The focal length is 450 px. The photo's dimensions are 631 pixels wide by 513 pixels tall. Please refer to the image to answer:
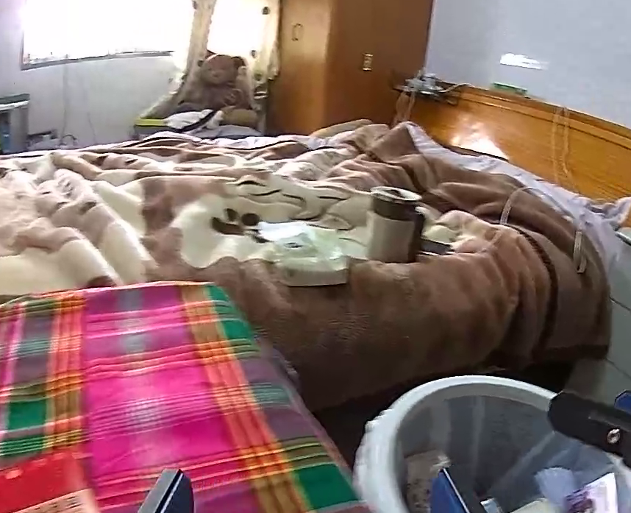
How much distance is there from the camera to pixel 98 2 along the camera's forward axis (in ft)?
6.96

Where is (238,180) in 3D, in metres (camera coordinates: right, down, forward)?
(-0.156, -0.160, 0.923)

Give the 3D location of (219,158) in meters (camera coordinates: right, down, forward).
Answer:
(-0.300, -0.320, 1.404)

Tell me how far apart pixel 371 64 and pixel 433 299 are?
1.72 meters

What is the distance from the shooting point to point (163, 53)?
7.917 ft

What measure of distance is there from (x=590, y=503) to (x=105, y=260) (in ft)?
2.18

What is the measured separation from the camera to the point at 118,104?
2400mm

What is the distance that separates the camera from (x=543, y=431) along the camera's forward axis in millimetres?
356

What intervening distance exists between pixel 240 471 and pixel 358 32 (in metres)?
2.15

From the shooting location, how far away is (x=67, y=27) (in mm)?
2095

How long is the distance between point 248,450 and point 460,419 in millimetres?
200

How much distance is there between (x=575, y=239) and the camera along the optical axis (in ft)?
2.99

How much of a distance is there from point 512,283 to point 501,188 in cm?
38.8

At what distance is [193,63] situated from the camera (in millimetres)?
2373

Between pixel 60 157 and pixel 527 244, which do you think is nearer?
pixel 527 244

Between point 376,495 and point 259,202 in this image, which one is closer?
point 376,495

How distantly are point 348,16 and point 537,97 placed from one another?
936mm

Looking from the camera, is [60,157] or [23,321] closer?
[23,321]

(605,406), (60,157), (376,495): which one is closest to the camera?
(605,406)

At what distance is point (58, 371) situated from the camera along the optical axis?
0.32 m

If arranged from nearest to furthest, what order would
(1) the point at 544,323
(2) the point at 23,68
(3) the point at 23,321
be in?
(3) the point at 23,321, (1) the point at 544,323, (2) the point at 23,68

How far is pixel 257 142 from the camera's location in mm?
1772

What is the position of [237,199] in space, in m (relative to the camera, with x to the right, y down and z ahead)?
(-0.150, -0.114, 0.876)
